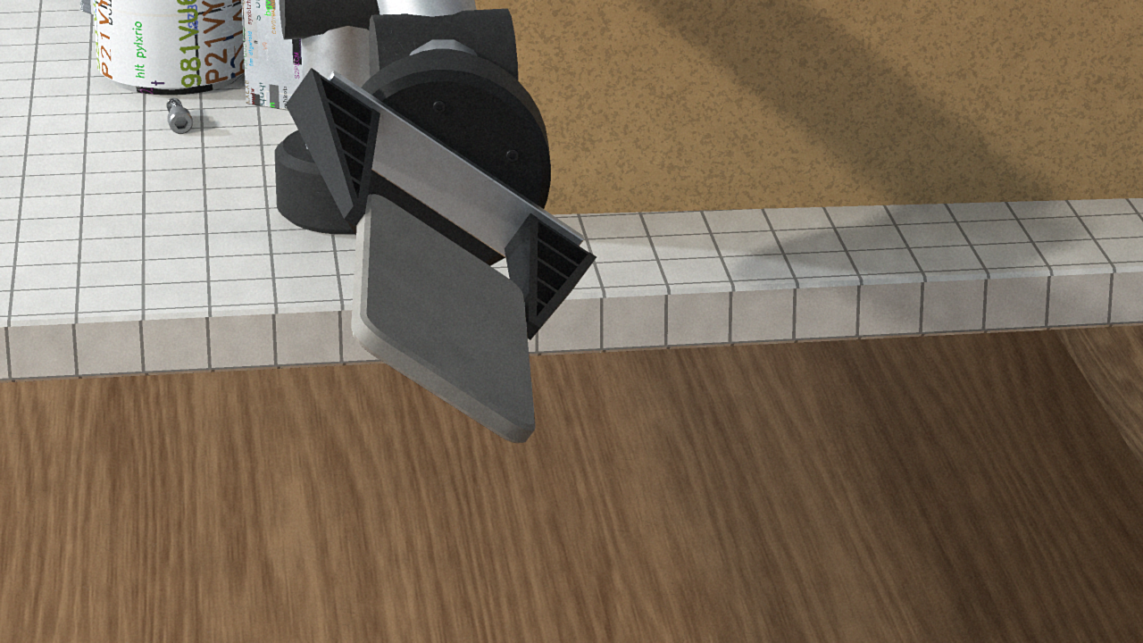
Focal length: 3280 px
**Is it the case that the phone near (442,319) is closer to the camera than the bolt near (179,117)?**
yes

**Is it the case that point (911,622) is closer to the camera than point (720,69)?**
no

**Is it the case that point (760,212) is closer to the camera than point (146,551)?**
yes

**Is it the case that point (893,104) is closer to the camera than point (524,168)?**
no

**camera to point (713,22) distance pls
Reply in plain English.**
Close to 1.55m.

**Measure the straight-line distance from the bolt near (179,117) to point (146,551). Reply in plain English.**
Around 1.01m.

